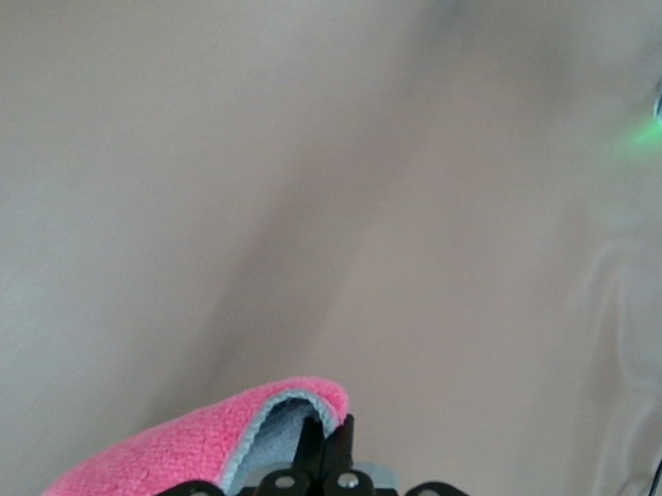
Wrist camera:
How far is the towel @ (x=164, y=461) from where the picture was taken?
17.5 centimetres.
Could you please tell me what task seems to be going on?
The gripper seems to be holding a cloth over a pale surface, perhaps to wipe it.
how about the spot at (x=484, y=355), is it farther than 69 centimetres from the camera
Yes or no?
No.
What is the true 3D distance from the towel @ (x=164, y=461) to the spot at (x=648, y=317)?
73.9 centimetres.
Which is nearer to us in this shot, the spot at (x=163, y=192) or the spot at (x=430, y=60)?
The spot at (x=163, y=192).
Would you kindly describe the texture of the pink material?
The pink material looks fluffy and nubbly.
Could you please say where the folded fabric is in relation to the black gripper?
The folded fabric is in the grip of the black gripper, or right next to its fingers.
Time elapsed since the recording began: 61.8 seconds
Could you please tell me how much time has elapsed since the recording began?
61.8 seconds have elapsed since the recording began.
